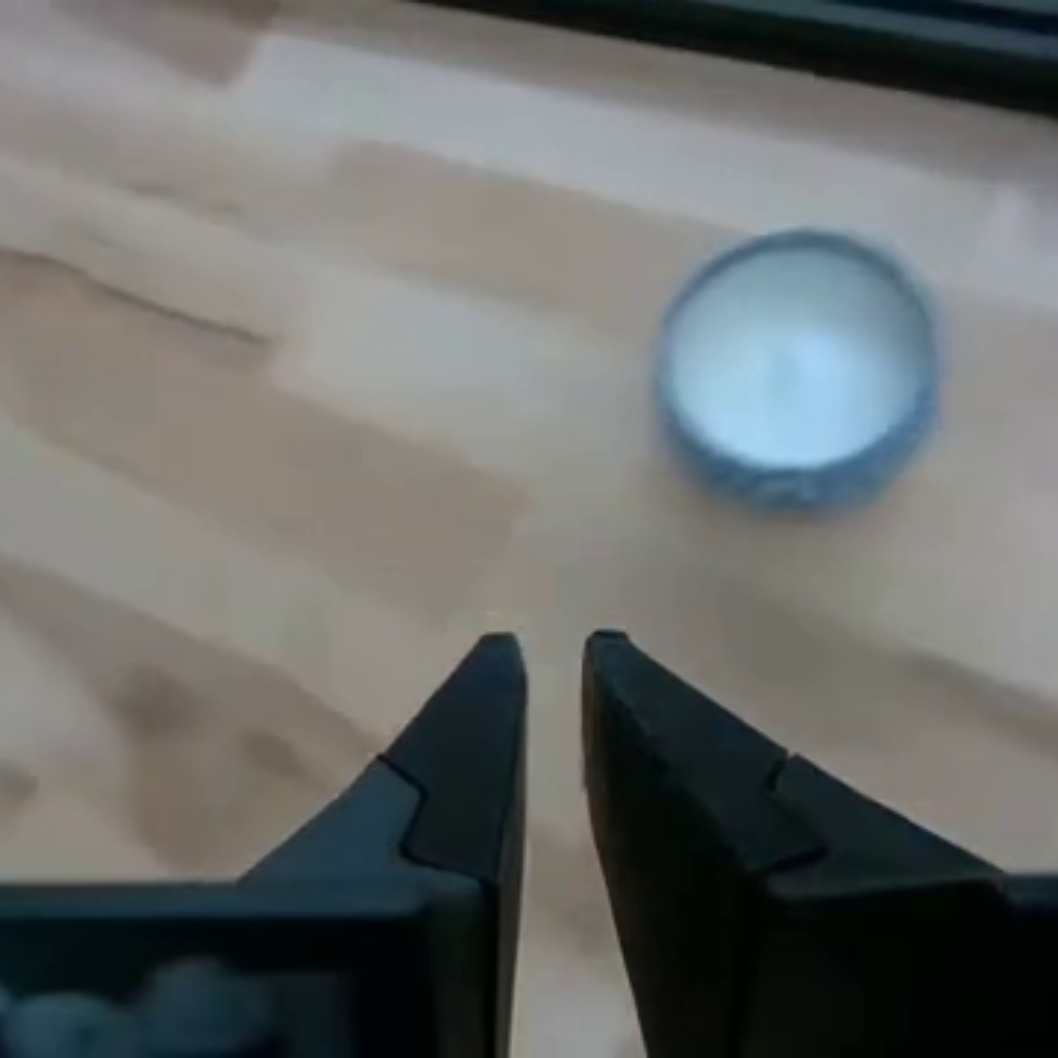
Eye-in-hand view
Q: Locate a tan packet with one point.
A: tan packet not visible
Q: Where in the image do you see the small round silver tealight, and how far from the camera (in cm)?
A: 797,371, 21.2 centimeters
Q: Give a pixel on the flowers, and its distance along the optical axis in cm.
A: can't see any flowers
